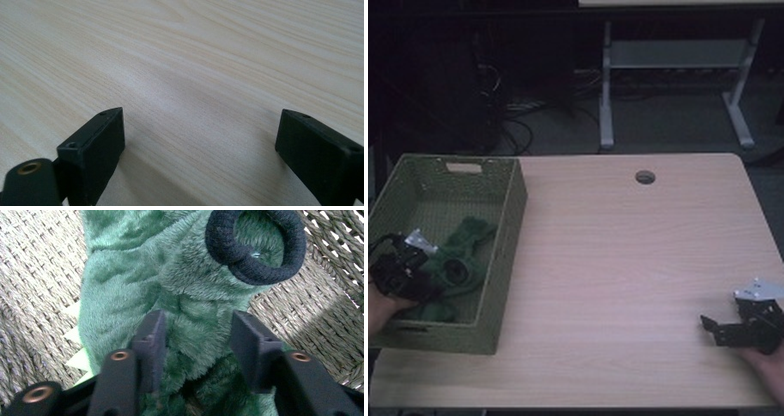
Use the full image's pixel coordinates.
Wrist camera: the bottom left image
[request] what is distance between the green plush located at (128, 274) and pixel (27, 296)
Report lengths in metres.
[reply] Roughly 0.127 m.
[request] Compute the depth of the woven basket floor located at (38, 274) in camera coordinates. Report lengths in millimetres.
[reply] Maybe 182 mm.
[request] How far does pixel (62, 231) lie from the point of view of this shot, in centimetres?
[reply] That's 18.4 cm.
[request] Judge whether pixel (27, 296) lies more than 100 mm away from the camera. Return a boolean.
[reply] True
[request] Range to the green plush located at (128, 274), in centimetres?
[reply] 12.7 cm, roughly.
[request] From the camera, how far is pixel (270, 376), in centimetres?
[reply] That's 7.3 cm.
